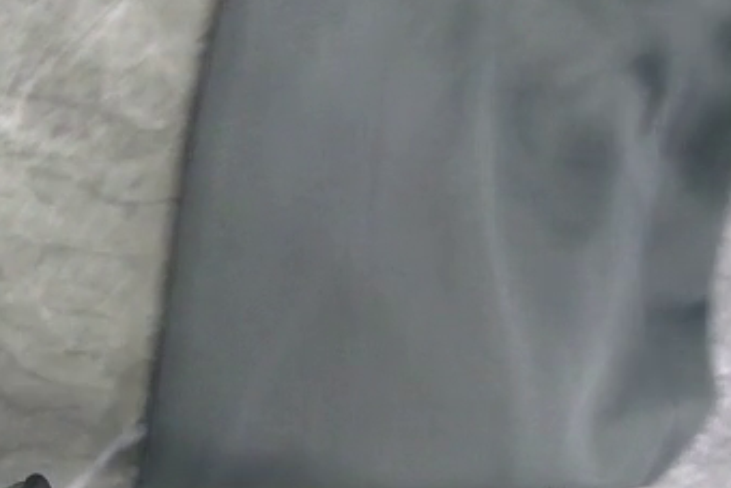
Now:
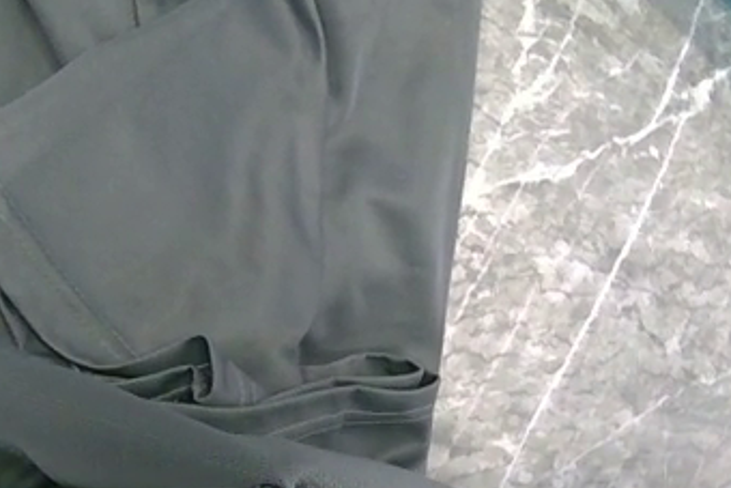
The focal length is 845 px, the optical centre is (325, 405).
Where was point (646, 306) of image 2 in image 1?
out of view
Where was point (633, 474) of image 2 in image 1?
out of view
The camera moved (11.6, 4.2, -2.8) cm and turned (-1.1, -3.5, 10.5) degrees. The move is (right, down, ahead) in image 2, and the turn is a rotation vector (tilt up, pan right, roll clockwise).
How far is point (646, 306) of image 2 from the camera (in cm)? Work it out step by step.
Match in image 1: out of view, so can't triangulate
Depth ~ 45.4 cm
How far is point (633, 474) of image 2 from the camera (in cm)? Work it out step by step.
Match in image 1: out of view, so can't triangulate
Depth ~ 46.6 cm
